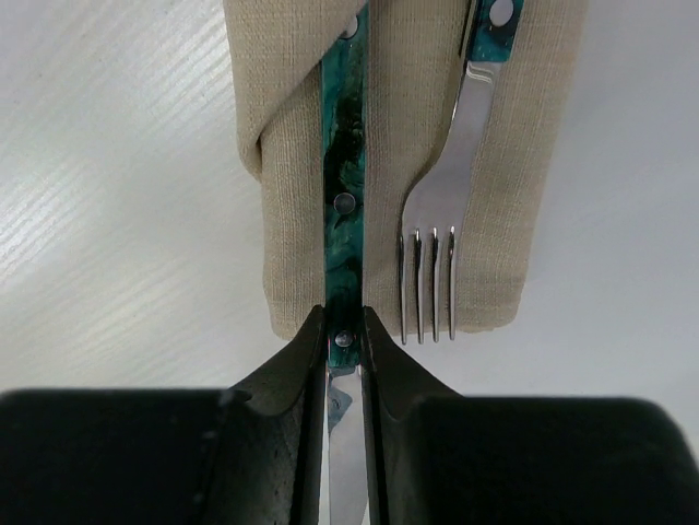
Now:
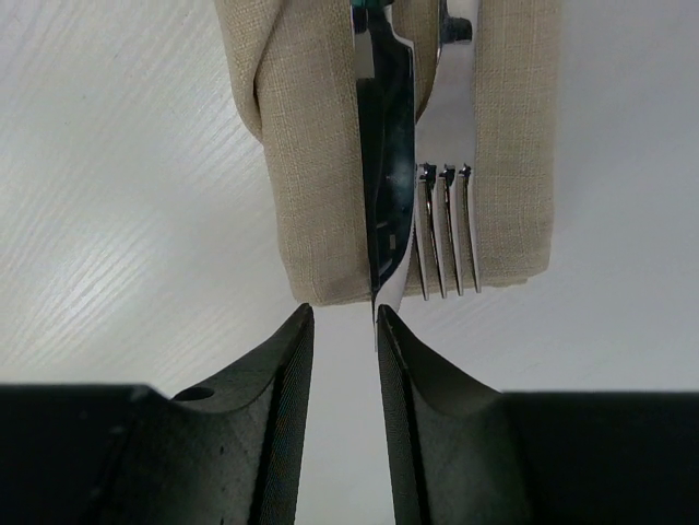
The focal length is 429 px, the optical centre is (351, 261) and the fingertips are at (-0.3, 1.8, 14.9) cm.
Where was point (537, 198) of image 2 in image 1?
[515, 258]
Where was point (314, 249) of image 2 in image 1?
[299, 290]
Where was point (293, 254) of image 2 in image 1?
[277, 292]
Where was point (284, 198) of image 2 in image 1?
[276, 240]
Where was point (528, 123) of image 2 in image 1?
[518, 194]
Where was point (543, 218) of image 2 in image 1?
[517, 275]
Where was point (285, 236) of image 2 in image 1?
[271, 275]
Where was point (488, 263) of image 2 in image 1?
[463, 312]
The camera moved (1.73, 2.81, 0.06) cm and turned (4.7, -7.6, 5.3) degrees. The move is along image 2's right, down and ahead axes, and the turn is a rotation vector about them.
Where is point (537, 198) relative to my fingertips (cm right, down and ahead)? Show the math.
Match in image 1: (515, 258)
Lens distortion: small
Corrected for the turn = (515, 258) rotated by (-4.7, 7.6, -5.3) degrees = (585, 275)
Parallax in y = 275 - 198 = 77 px
Pixels from centre = 275 - 261 = 14 px
Depth = (focal length * move down - pixels from centre * move ahead) / parallax = (429 * 2.81 - 14 * 0.06) / 77 = (1205.49 - 0.84) / 77 = 1204.65 / 77 = 15.6 cm
Right of the camera = (x - centre x) * depth / focal length = (537 - 351) * 15.6 / 429 = 6.8 cm
Down from the camera = (y - centre y) * depth / focal length = (198 - 261) * 15.6 / 429 = -2.3 cm
Offset = (right, down, depth) - fingertips = (6.8, -2.3, 15.6) - (-0.3, 1.8, 14.9) = (7.1, -4.1, 0.7) cm
Is that point where the fingertips would close? no
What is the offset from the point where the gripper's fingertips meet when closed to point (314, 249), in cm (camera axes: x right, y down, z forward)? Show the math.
Match in image 1: (299, 290)
Lens distortion: small
Corrected for the turn = (299, 290) rotated by (-4.7, 7.6, -5.3) degrees = (360, 327)
Parallax in y = 327 - 249 = 78 px
Pixels from centre = 327 - 261 = 66 px
Depth = (focal length * move down - pixels from centre * move ahead) / parallax = (429 * 2.81 - 66 * 0.06) / 78 = (1205.49 - 3.96) / 78 = 1201.53 / 78 = 15.4 cm
Right of the camera = (x - centre x) * depth / focal length = (314 - 351) * 15.4 / 429 = -1.3 cm
Down from the camera = (y - centre y) * depth / focal length = (249 - 261) * 15.4 / 429 = -0.4 cm
Offset = (right, down, depth) - fingertips = (-1.3, -0.4, 15.4) - (-0.3, 1.8, 14.9) = (-1.0, -2.2, 0.5) cm
Is that point where the fingertips would close? no
